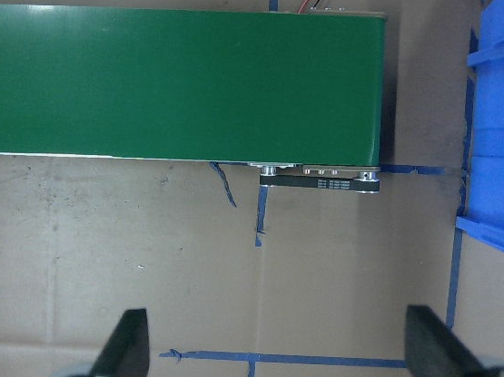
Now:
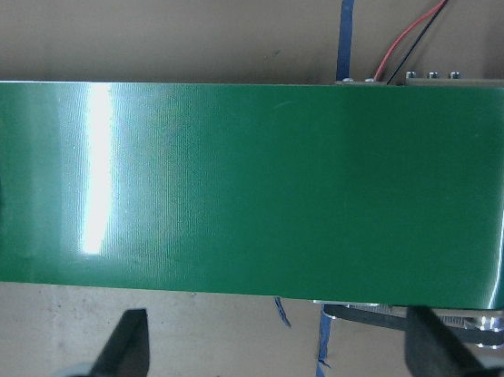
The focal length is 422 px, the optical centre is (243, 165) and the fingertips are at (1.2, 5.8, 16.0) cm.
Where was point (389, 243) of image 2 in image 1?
[298, 119]
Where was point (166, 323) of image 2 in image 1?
[141, 207]
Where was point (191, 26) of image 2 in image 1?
out of view
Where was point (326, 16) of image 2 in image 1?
out of view
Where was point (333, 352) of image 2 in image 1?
[268, 226]
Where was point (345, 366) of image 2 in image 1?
[277, 236]
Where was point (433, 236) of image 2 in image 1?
[329, 114]
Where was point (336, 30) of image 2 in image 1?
out of view
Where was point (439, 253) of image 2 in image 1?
[332, 126]
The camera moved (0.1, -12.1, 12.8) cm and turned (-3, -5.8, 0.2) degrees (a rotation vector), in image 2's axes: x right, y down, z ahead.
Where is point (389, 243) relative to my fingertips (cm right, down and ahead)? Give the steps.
In image 1: (298, 119)
Lens distortion: small
Corrected for the turn = (298, 119) rotated by (3, 5.8, -0.2) degrees = (343, 95)
Disparity in y = 95 - 243 = -148 px
Pixels from centre = 95 - 165 = -70 px
Depth = (focal length * move down - pixels from centre * move ahead) / disparity = (422 * (-12.1) - (-70) * 12.8) / (-148) = (-5106.2 - (-896)) / (-148) = -4210.2 / (-148) = 28.4 cm
Right of the camera = (x - centre x) * depth / focal length = (389 - 243) * 28.4 / 422 = 9.8 cm
Down from the camera = (y - centre y) * depth / focal length = (243 - 165) * 28.4 / 422 = 5.2 cm
From the fingertips = (right, down, depth) - fingertips = (9.8, 5.2, 28.4) - (1.2, 5.8, 16.0) = (8.6, -0.6, 12.4) cm
Between the fingers? no
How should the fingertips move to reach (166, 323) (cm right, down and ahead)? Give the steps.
In image 1: (141, 207)
Lens distortion: small
Corrected for the turn = (141, 207) rotated by (3, 5.8, -0.2) degrees = (186, 184)
Disparity in y = 184 - 323 = -139 px
Pixels from centre = 184 - 165 = 19 px
Depth = (focal length * move down - pixels from centre * move ahead) / disparity = (422 * (-12.1) - 19 * 12.8) / (-139) = (-5106.2 - 243.2) / (-139) = -5349.4 / (-139) = 38.5 cm
Right of the camera = (x - centre x) * depth / focal length = (166 - 243) * 38.5 / 422 = -7.0 cm
Down from the camera = (y - centre y) * depth / focal length = (323 - 165) * 38.5 / 422 = 14.4 cm
From the fingertips = (right, down, depth) - fingertips = (-7.0, 14.4, 38.5) - (1.2, 5.8, 16.0) = (-8.2, 8.6, 22.5) cm
Between the fingers? no
